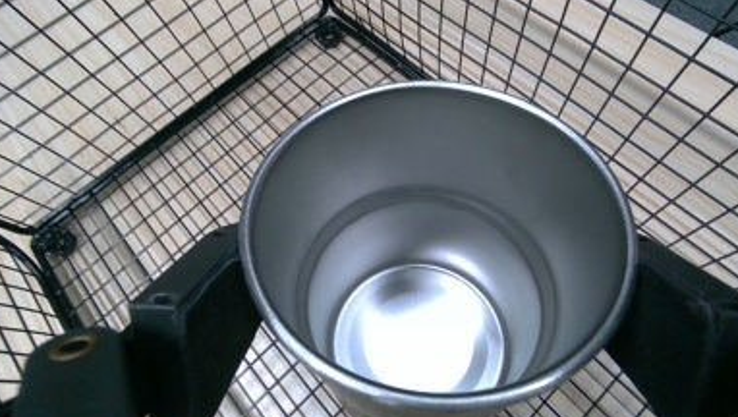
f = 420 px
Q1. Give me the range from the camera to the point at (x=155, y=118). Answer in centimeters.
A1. 21.9 centimeters

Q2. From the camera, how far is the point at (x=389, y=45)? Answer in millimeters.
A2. 230 millimeters

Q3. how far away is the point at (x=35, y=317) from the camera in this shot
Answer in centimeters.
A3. 20.0 centimeters

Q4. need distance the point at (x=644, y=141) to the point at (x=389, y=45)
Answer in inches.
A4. 5.4 inches

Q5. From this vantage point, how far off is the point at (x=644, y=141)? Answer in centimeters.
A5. 19.6 centimeters

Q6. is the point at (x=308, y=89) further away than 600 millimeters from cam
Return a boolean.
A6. false

